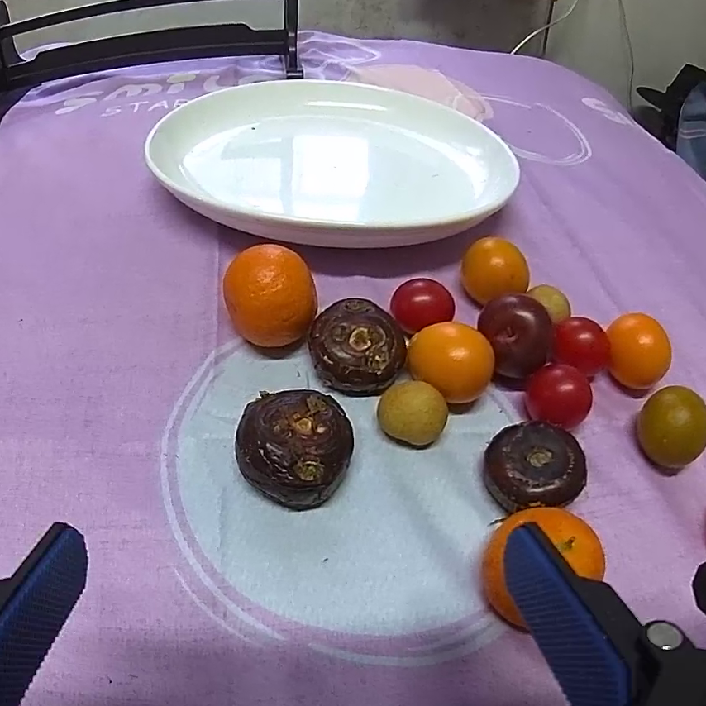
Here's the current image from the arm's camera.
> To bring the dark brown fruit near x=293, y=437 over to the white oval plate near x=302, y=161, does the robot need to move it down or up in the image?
Up
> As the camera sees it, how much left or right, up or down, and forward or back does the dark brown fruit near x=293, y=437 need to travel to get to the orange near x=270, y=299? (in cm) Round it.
Left: 1 centimeter / up: 5 centimeters / forward: 3 centimeters
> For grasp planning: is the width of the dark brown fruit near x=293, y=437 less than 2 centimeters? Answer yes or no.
No
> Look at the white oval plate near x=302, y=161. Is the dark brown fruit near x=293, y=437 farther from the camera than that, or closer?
Closer
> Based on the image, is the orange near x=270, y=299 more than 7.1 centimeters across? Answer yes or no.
No
